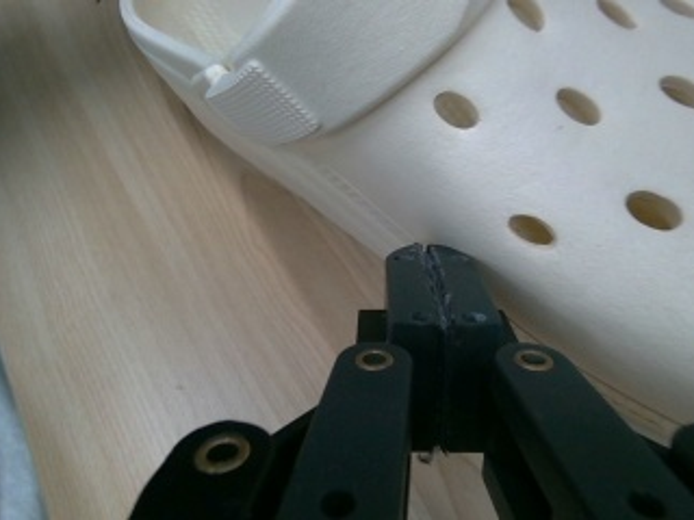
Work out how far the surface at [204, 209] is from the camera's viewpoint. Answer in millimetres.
~199 millimetres.
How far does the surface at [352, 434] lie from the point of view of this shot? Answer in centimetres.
~5.8 centimetres.
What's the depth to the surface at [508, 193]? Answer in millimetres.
~98 millimetres.
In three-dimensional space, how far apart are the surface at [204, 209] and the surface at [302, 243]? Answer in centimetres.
~4.9 centimetres.
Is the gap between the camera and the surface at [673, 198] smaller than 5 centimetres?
No.
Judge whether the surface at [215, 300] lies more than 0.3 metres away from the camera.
No.
